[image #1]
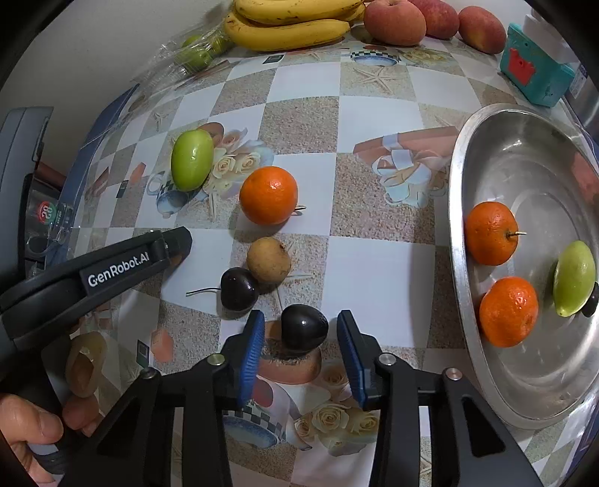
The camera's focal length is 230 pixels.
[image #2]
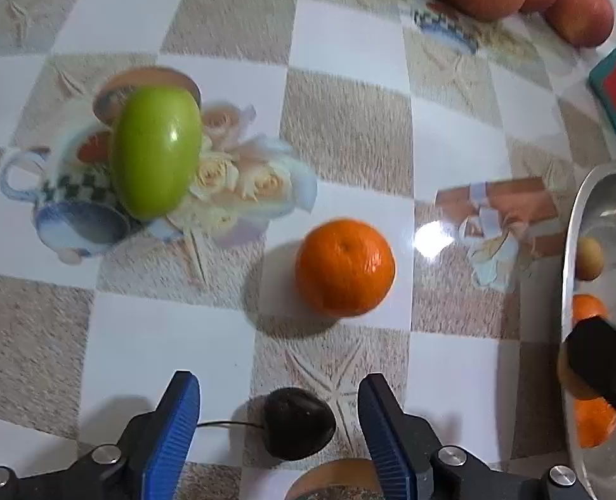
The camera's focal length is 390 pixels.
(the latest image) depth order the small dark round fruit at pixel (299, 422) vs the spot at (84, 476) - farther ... The small dark round fruit at pixel (299, 422)
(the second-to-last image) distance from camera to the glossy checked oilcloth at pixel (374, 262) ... 13.0 cm
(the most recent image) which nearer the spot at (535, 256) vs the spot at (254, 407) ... The spot at (254, 407)
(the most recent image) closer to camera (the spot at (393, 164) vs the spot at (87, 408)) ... The spot at (87, 408)
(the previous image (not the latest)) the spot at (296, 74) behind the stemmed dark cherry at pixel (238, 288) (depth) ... 4.5 cm
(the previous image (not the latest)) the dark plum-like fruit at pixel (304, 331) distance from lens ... 11.4 cm
